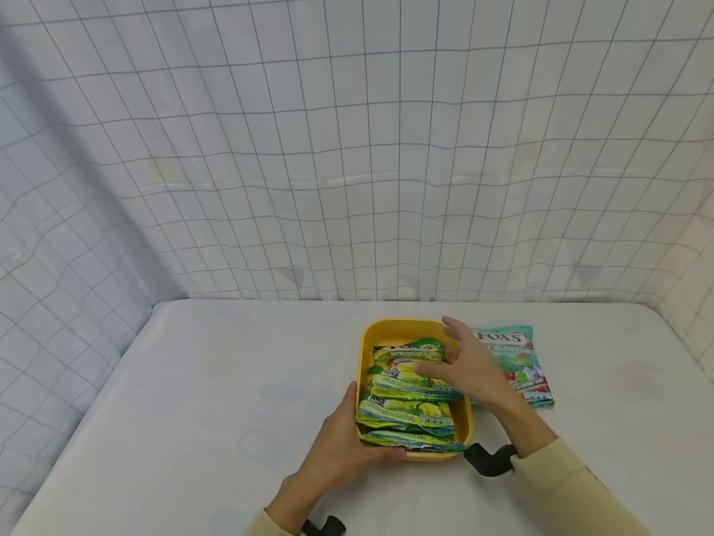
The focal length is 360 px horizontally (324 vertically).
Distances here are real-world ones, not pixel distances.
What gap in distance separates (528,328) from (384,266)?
0.291 meters

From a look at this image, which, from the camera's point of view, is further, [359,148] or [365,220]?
[365,220]

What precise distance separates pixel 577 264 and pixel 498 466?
17.46 inches

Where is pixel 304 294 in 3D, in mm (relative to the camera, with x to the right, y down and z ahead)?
(-112, 63, 763)

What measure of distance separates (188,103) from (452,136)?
0.375 metres

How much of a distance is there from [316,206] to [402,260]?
0.678 ft

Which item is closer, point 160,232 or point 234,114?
point 234,114

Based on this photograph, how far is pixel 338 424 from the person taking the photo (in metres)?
0.452

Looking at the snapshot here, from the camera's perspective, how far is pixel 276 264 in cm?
70.8

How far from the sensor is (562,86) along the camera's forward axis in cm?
47.1

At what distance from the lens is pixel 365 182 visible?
0.579 meters

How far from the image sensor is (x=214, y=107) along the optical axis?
0.499 meters

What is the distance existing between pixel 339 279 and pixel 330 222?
0.150 m

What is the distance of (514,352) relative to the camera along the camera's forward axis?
23.49 inches

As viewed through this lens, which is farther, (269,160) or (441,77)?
(269,160)

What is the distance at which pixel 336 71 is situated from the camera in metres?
0.469

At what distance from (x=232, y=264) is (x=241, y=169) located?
233mm

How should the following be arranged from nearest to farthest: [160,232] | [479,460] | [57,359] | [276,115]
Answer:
[479,460], [276,115], [57,359], [160,232]

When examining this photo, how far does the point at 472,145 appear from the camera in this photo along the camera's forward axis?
20.14 inches

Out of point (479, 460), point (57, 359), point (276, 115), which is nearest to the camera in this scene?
point (479, 460)

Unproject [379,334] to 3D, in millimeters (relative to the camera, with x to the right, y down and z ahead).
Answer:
(40, 132, 639)

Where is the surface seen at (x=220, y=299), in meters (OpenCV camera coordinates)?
(-0.298, 0.077, 0.776)

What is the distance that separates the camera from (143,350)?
690mm
